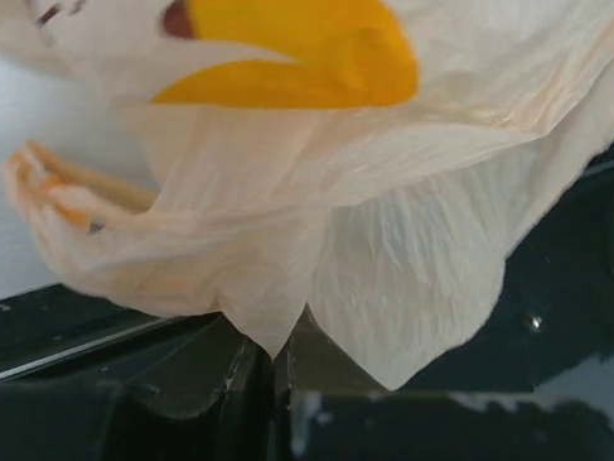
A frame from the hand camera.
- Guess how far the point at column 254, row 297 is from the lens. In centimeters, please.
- Roughly 12.5 centimeters.
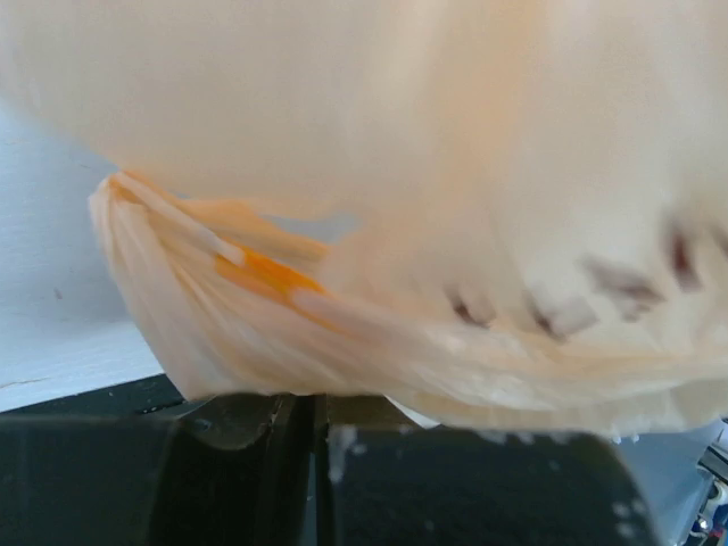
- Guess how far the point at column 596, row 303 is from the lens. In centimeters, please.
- Roughly 20.8 centimeters.
